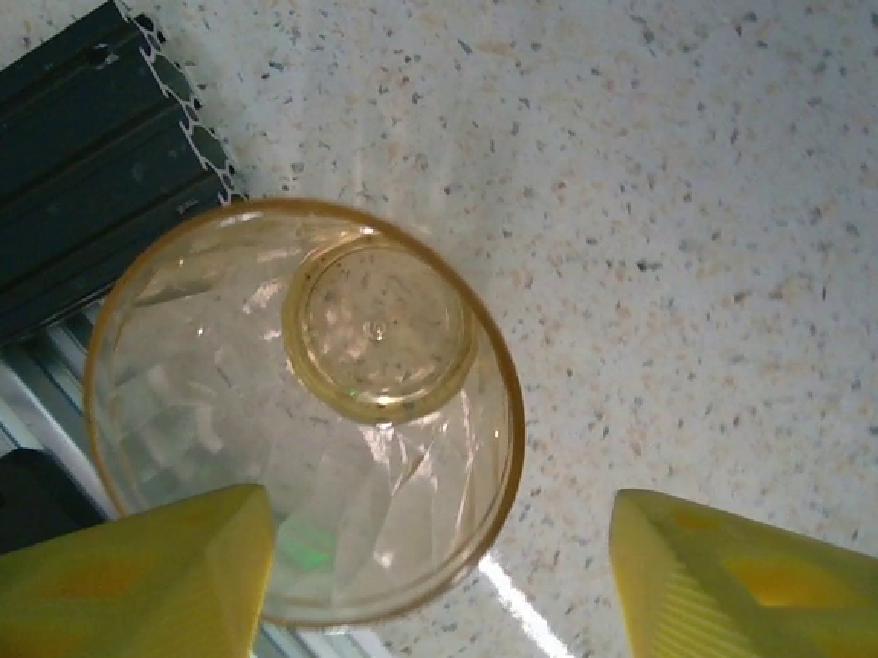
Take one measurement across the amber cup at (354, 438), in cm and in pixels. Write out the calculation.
Physical span: about 7.2 cm
Edge pixels: (127, 272), (494, 541)
Span in the image = sqrt((494 - 127)^2 + (541 - 272)^2) = 455 px
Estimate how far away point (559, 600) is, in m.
0.182
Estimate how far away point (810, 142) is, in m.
0.150
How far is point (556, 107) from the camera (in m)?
0.155
